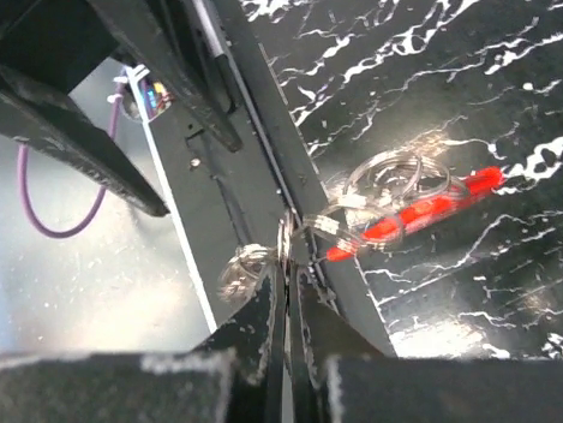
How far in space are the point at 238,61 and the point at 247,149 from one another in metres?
0.104

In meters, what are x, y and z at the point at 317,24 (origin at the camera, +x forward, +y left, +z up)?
(0.478, -0.037, 0.191)

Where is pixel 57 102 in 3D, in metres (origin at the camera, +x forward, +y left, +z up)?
(0.177, 0.084, 0.041)

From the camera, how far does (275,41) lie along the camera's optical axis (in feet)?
1.636

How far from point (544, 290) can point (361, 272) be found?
0.149 metres

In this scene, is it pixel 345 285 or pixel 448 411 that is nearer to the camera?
pixel 448 411

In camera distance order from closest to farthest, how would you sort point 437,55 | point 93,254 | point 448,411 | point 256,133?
point 448,411 < point 437,55 < point 256,133 < point 93,254

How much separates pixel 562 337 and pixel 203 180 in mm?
363

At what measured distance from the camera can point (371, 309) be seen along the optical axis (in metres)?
0.421

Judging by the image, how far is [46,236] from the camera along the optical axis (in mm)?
618

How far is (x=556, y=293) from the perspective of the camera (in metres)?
0.357

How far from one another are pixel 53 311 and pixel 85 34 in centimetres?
51.5

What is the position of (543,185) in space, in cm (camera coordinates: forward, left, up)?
(36.9, -21.0, 2.1)

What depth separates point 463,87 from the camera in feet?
1.331

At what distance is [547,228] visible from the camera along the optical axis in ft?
1.196

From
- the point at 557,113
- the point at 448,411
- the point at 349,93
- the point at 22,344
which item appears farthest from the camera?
the point at 22,344

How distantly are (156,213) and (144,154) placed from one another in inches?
14.73

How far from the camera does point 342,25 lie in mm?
465

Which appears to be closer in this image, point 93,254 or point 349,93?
point 349,93

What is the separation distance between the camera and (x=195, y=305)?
1.645 feet

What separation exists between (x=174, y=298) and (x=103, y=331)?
0.110 metres

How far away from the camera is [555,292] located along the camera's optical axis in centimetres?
35.7

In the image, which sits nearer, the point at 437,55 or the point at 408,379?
the point at 408,379
